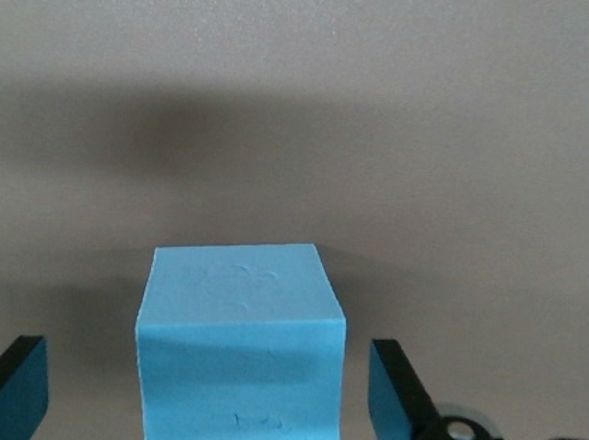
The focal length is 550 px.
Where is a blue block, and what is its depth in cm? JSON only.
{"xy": [242, 326], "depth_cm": 15.0}
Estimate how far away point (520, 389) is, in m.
0.227
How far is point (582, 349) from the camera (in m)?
0.224
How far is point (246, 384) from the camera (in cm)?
15.2
